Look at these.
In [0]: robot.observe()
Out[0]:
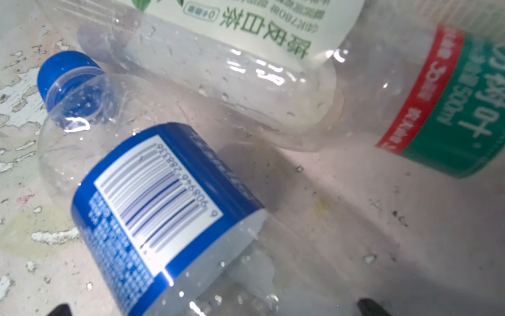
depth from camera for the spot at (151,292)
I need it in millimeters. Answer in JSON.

{"result_mm": 75}

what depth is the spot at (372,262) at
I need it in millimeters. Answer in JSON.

{"result_mm": 127}

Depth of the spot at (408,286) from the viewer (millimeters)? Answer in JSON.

{"result_mm": 125}

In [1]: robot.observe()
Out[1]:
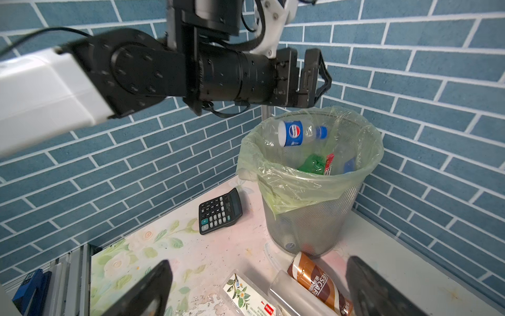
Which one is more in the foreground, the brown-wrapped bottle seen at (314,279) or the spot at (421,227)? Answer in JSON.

{"result": "brown-wrapped bottle seen at (314,279)"}

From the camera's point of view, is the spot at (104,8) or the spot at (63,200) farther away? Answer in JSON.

{"result": "spot at (63,200)"}

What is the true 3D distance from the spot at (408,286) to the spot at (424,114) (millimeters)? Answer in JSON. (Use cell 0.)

{"result_mm": 67}

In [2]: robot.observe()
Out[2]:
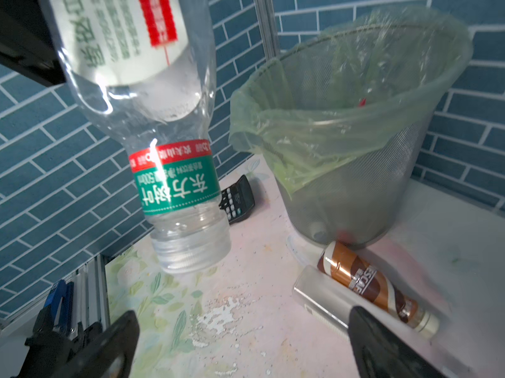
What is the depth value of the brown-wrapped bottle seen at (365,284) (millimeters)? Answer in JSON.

{"result_mm": 326}

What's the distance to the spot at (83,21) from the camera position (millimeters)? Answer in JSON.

{"result_mm": 74}

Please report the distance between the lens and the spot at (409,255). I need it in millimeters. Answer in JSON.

{"result_mm": 388}

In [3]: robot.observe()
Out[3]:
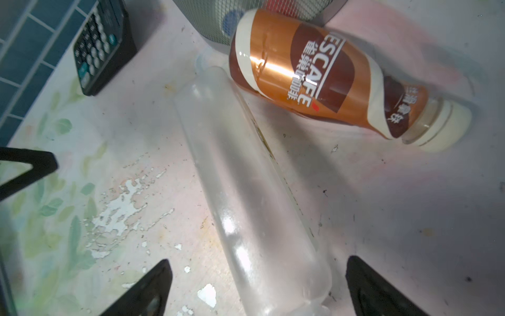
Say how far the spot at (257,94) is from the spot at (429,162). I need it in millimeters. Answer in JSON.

{"result_mm": 141}

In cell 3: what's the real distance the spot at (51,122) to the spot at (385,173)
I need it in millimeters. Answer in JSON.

{"result_mm": 502}

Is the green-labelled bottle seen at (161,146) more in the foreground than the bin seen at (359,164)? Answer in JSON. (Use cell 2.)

{"result": true}

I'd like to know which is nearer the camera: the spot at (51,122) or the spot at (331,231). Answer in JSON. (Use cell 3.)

{"result": "spot at (331,231)"}

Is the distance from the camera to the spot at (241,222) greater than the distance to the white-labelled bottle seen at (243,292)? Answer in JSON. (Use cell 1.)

{"result": true}

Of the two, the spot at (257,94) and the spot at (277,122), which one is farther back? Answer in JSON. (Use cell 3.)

{"result": "spot at (277,122)"}

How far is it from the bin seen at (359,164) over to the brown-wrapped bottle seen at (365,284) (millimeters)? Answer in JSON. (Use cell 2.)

{"result_mm": 178}

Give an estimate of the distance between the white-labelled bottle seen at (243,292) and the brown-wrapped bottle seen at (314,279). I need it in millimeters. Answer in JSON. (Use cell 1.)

{"result_mm": 153}

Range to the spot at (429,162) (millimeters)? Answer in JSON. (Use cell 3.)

{"result_mm": 136}

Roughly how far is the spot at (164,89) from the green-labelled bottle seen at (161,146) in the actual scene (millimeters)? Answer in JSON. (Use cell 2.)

{"result_mm": 22}

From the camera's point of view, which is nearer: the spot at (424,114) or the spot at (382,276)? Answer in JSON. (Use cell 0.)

{"result": "spot at (424,114)"}

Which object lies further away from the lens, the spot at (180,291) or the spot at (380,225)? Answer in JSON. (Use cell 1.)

{"result": "spot at (380,225)"}

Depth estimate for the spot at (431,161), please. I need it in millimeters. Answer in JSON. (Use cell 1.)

{"result_mm": 382}

